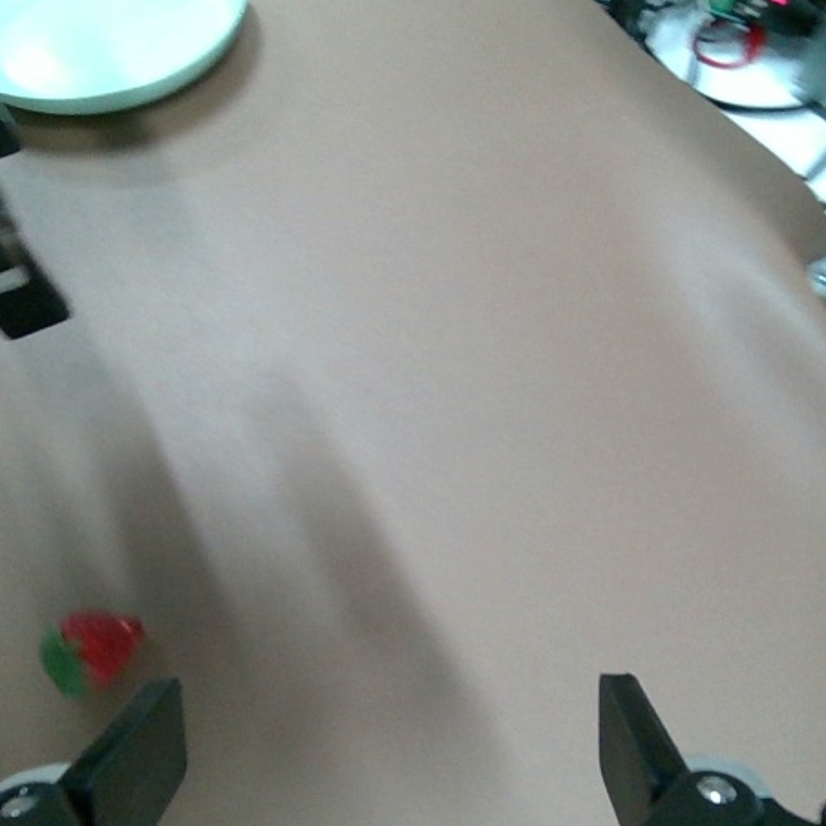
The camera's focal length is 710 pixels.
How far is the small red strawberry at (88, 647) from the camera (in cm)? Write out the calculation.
Physical size: about 3.5 cm
Edge pixels: (55, 681), (120, 617)
Size in the image = sqrt((120 - 55)^2 + (681 - 617)^2) = 91 px
Depth = focal length * physical size / size in the image = 710 * 3.5 / 91 = 27.3 cm
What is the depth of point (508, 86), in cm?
43.7
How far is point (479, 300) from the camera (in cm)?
36.8
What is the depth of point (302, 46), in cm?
44.7
